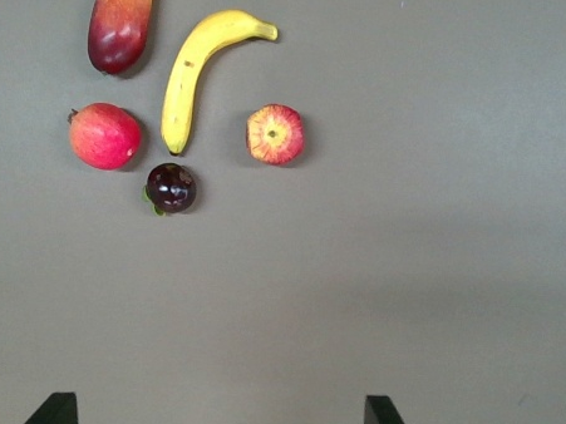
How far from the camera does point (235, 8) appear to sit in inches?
23.40

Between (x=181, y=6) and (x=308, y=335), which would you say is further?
(x=308, y=335)

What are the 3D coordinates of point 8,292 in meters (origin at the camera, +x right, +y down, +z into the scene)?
(-0.372, 0.109, 0.627)

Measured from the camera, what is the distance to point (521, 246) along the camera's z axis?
626 mm

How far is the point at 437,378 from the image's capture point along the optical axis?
644 millimetres

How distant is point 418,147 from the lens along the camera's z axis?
613 mm

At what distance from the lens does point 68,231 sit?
61.9 centimetres

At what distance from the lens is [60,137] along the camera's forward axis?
1.990 ft

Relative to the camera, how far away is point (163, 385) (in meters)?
0.643

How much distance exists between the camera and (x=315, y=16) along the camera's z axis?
59.6 cm

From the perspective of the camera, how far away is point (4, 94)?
600 millimetres

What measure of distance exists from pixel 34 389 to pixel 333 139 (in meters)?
0.528

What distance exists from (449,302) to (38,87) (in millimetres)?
591

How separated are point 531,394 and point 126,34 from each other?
678 millimetres

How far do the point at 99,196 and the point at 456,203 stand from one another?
1.481 ft

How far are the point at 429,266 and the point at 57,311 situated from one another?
0.495 m

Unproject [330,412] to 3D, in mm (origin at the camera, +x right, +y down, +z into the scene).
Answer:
(64, 271, 648)

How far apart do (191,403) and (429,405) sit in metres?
0.321

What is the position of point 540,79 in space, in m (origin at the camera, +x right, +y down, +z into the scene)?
(0.306, -0.157, 0.606)
